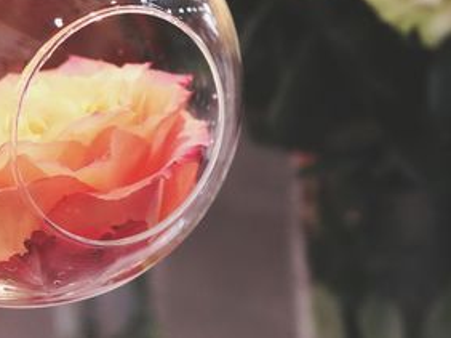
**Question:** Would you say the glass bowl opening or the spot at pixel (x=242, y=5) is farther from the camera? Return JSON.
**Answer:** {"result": "spot at pixel (x=242, y=5)"}

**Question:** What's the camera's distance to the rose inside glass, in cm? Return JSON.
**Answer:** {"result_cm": 45.8}

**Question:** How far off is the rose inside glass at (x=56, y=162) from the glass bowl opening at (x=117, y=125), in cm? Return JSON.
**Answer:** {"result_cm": 1.9}

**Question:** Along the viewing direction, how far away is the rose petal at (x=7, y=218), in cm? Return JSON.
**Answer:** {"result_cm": 45.9}

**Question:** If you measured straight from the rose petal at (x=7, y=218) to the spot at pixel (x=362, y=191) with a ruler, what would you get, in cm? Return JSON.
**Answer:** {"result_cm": 24.5}

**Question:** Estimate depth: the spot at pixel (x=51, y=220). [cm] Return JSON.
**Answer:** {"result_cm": 46.0}

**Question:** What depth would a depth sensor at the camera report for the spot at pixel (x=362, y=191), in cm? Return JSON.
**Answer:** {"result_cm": 67.4}

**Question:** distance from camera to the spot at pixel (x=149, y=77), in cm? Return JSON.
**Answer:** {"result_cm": 48.3}

